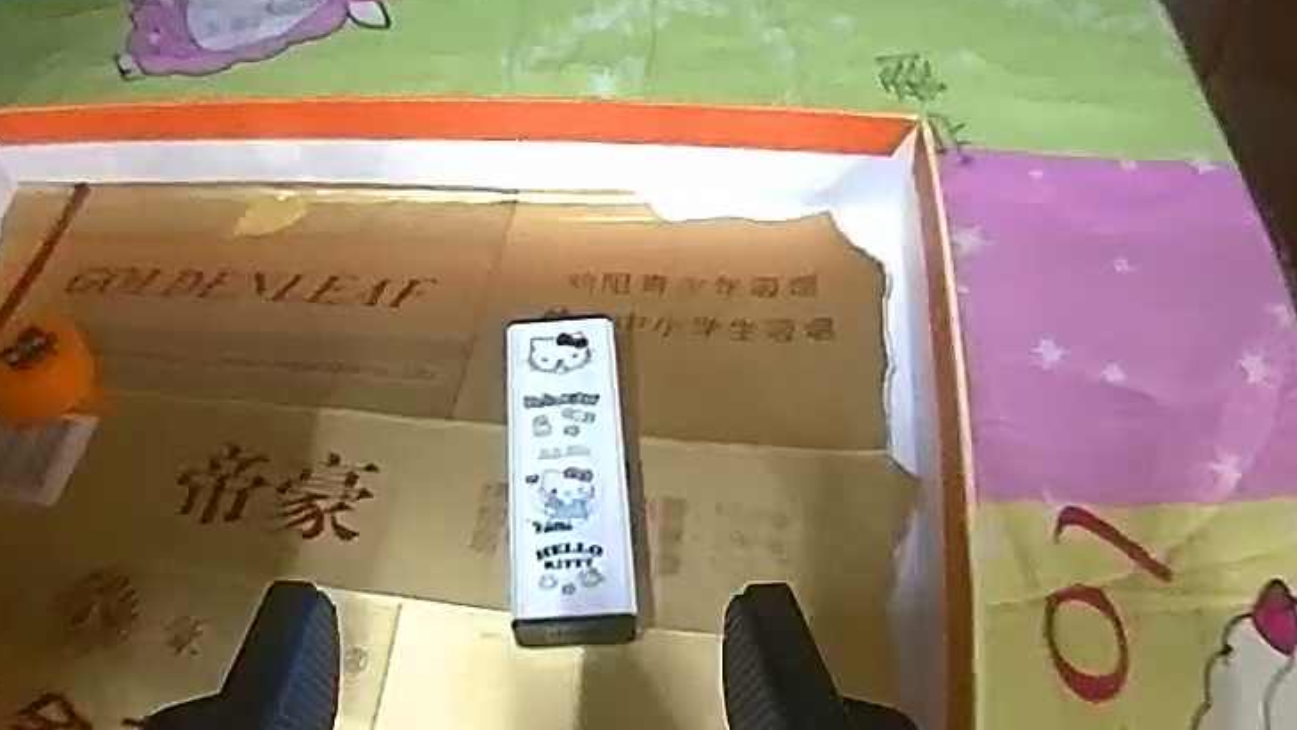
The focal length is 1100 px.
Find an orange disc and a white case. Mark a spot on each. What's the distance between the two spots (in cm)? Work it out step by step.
Orange disc: pixel (38, 367), depth ≈ 26.5 cm
White case: pixel (573, 478), depth ≈ 23.0 cm
Gap in the image plane ≈ 13.9 cm
Depth gap = 26.5 - 23.0 = 3.5 cm
Distance = √(gap in the image plane² + depth gap²) = √(13.9² + 3.5²) = 14.3 cm
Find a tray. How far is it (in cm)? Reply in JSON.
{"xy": [929, 246], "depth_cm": 25.3}
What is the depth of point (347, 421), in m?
0.261
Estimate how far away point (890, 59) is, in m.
0.354
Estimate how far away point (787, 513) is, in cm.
23.3
